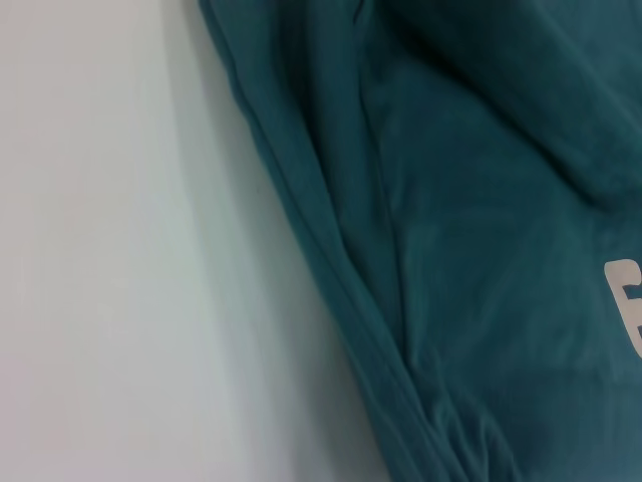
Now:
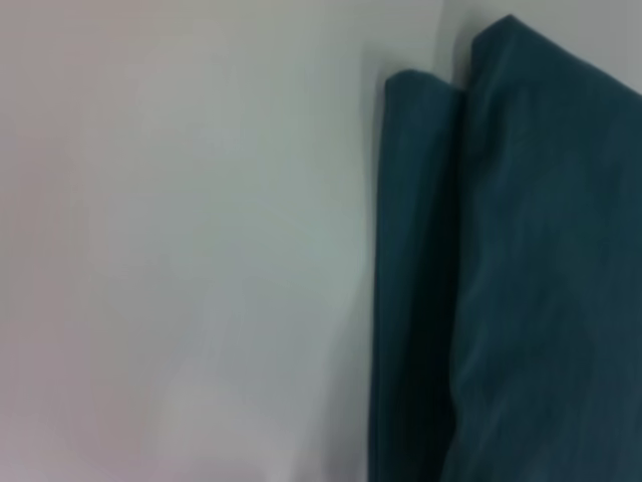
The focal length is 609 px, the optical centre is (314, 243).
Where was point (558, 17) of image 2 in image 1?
out of view
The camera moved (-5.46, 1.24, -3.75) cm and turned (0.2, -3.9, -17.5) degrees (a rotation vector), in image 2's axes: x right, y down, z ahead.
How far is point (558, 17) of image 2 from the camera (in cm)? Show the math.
Match in image 1: out of view, so can't triangulate
Depth: about 29.6 cm
